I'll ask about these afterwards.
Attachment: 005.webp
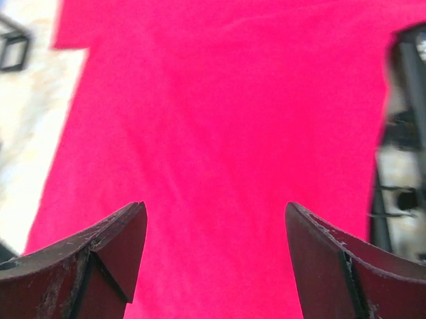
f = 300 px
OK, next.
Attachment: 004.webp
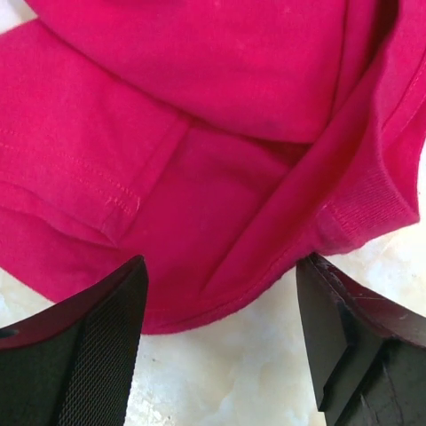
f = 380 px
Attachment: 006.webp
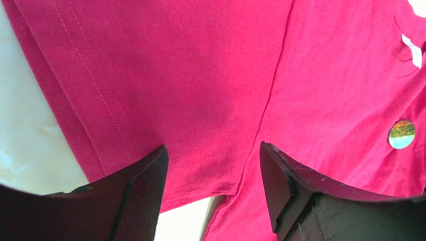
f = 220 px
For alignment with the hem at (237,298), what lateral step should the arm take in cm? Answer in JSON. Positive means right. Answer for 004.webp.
{"right_cm": 0.4}

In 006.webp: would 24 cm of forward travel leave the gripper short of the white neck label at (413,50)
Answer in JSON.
{"result": false}

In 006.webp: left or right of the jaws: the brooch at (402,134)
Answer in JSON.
{"result": "right"}

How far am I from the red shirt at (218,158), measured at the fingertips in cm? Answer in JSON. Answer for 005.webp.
{"result_cm": 21.7}

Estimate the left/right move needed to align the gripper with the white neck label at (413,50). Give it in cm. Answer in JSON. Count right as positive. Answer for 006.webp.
{"right_cm": 23.8}

